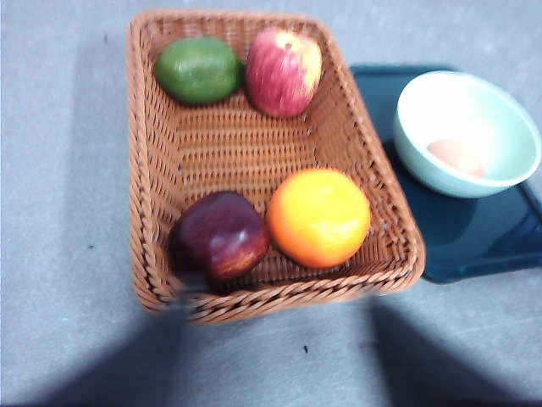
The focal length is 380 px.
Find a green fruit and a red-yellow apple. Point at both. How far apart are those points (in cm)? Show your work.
Green fruit: pixel (198, 69), depth ≈ 34.0 cm
Red-yellow apple: pixel (284, 59), depth ≈ 33.4 cm
Difference in the image plane ≈ 7.6 cm
Depth difference = 34.0 − 33.4 = 0.6 cm
Straight-line distance = √(difference in the image plane² + depth difference²) = √(7.6² + 0.6²) = 7.6 cm
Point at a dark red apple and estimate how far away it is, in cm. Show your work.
Position in the image: (218, 237)
Opposite edges: (179, 268), (255, 211)
Apparent span = √((255 − 179)² + (268 − 211)²) = 95 px
Real span ≈ 6.2 cm
Distance = focal length × real span ÷ apparent span = 380 × 6.2 ÷ 95 = 24.8 cm
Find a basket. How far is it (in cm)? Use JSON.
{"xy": [190, 153], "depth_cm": 34.8}
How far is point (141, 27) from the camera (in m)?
0.350
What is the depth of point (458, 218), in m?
0.374
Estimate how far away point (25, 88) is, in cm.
37.1
